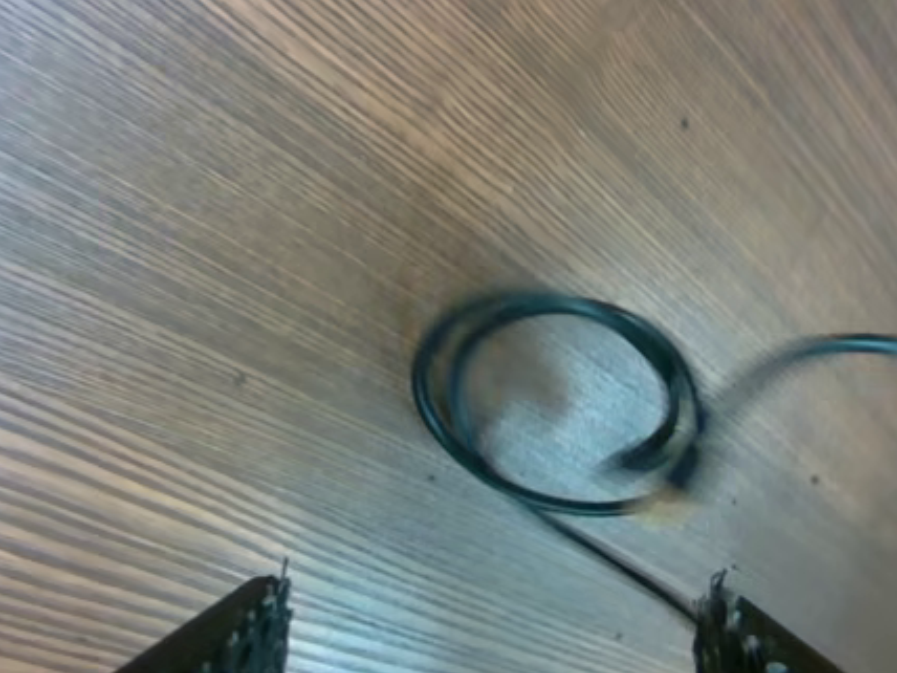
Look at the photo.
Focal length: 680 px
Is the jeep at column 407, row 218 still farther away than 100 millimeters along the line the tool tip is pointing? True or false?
Not found.

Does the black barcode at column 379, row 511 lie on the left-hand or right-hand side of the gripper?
Can't see any black barcode.

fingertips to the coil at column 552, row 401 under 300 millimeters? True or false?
True.

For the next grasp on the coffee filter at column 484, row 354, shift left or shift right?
Not in this picture.

